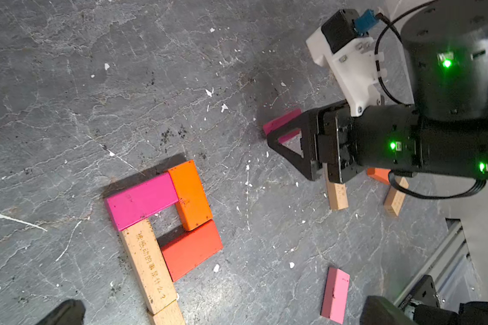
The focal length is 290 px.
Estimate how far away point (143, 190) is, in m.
0.26
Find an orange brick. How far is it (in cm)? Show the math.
Pixel: (192, 206)
Opposite edges: (178, 165), (199, 226)
Apparent size = sqrt((199 - 178)^2 + (226 - 165)^2) = 65 px
Physical size ≈ 6.0 cm
Distance = focal length * physical size / apparent size = 290 * 6.0 / 65 = 26.8 cm
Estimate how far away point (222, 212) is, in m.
0.32
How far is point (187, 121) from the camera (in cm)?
31.1
